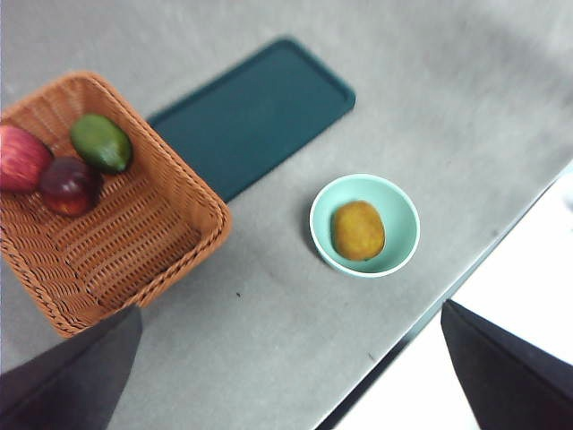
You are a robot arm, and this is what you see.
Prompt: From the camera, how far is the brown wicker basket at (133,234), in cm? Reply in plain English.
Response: From the lens, the brown wicker basket at (133,234) is about 46.8 centimetres away.

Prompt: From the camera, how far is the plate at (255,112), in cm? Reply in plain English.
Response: From the lens, the plate at (255,112) is about 55.9 centimetres away.

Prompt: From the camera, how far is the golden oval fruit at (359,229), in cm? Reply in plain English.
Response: From the lens, the golden oval fruit at (359,229) is about 44.5 centimetres away.

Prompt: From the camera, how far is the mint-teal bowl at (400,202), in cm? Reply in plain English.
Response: From the lens, the mint-teal bowl at (400,202) is about 46.2 centimetres away.

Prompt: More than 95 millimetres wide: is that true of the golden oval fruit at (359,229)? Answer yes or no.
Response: no

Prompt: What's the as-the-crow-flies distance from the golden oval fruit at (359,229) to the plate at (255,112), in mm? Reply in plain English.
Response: The vector from the golden oval fruit at (359,229) to the plate at (255,112) has a length of 231 millimetres.

